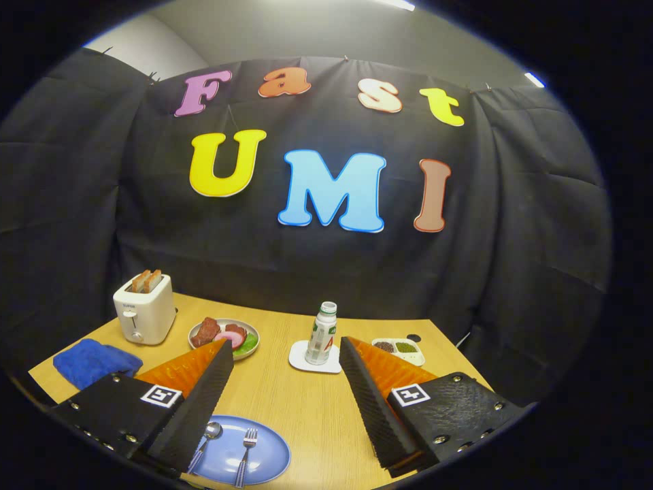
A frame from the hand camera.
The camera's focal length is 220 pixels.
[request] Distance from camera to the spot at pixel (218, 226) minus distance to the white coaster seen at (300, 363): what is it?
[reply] 224 millimeters.
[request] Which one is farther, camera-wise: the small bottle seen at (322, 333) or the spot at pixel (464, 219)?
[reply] The spot at pixel (464, 219).
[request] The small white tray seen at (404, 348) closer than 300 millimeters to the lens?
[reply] No.
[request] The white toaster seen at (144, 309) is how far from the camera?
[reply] 383 millimeters.
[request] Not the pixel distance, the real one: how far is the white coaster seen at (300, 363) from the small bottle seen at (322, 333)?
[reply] 127 millimeters.
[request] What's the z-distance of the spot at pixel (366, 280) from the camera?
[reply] 753 millimeters.
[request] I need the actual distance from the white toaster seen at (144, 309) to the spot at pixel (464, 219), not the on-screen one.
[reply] 1020 millimeters.
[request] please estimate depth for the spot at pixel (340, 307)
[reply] 777 millimeters.
